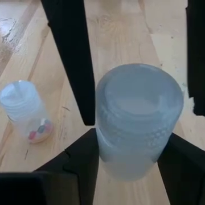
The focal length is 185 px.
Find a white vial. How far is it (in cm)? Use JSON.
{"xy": [137, 116], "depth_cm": 6.4}
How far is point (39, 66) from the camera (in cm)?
27.8
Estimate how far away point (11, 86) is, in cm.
16.2
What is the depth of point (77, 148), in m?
0.077
